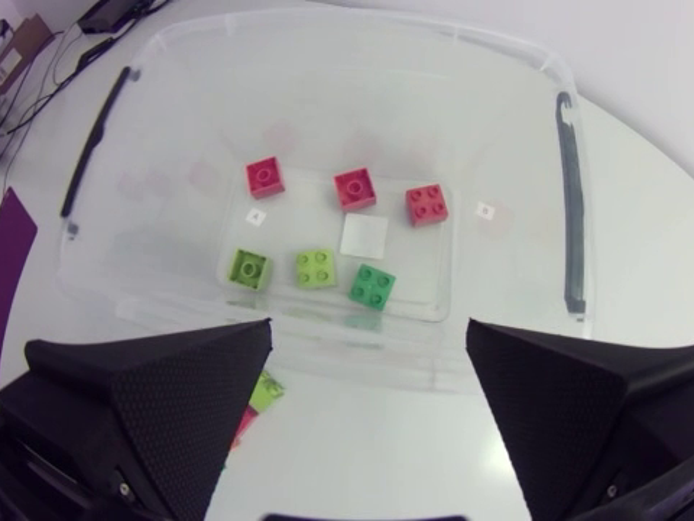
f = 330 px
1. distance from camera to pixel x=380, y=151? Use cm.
Approximately 28.4 cm.
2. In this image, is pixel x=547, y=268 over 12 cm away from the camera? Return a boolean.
True
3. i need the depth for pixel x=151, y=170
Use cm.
About 20.6 cm.
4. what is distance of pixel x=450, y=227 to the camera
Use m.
0.306 m, roughly.
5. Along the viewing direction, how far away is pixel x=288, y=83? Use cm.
Maybe 22.1 cm.
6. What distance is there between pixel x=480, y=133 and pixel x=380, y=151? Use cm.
Best guess: 9.1 cm.
